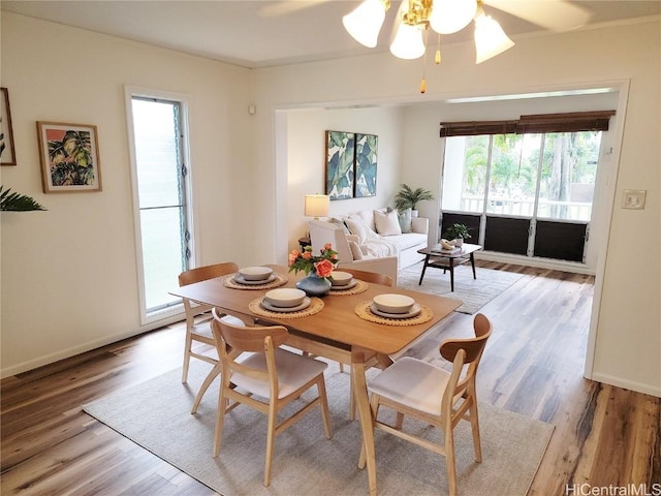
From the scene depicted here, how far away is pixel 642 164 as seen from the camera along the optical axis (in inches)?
111

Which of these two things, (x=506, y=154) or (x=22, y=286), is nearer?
(x=22, y=286)

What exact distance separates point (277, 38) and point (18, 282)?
2.59 m

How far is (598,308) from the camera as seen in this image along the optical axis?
3.11 meters

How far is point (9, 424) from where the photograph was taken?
101 inches

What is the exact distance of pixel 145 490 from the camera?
2074 millimetres

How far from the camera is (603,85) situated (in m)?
2.87

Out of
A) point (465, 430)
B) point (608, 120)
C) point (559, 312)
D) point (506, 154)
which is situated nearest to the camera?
point (465, 430)

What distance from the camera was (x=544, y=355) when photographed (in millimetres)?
3598

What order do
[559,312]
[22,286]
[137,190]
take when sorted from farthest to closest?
1. [559,312]
2. [137,190]
3. [22,286]

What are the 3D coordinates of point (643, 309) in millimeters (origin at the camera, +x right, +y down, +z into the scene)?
(2163, 424, 2963)

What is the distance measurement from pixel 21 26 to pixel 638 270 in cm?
448

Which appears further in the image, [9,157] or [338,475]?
[9,157]

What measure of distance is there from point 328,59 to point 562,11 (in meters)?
2.00

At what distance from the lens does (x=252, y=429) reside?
2.54 meters

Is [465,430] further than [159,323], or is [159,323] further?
[159,323]

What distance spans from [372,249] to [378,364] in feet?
10.5

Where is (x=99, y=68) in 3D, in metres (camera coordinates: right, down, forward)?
(-1.78, -1.38, 3.31)

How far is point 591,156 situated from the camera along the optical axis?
245 inches

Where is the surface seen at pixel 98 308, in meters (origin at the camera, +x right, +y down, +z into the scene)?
(-1.91, 0.50, 3.54)

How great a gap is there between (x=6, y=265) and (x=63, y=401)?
3.36 ft

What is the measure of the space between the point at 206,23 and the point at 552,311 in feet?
14.2

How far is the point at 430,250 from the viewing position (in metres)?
5.67
